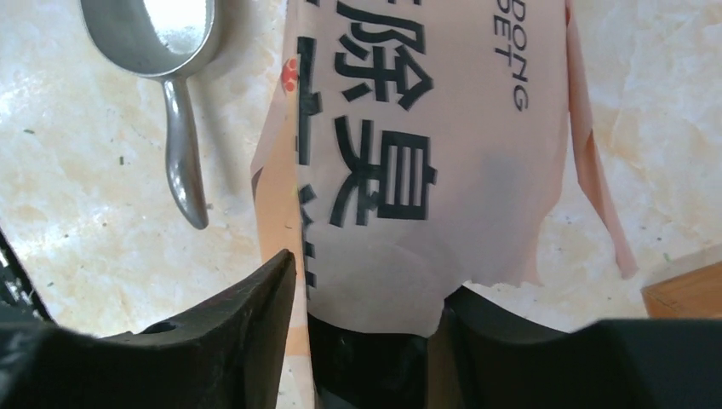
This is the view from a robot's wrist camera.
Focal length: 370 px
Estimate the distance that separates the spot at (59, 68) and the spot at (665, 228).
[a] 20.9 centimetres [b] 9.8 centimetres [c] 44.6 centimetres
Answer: c
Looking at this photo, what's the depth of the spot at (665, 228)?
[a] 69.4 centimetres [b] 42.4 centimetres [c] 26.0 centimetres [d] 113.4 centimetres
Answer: c
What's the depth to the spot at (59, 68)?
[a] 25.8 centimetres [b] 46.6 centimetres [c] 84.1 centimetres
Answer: a
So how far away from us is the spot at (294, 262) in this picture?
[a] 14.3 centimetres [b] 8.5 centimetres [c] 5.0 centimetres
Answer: a
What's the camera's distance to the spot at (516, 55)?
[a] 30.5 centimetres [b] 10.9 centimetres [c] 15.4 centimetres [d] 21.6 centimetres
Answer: b
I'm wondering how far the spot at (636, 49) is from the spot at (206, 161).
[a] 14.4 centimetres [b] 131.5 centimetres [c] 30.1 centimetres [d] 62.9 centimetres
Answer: c
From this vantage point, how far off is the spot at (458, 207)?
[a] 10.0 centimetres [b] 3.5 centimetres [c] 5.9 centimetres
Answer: a
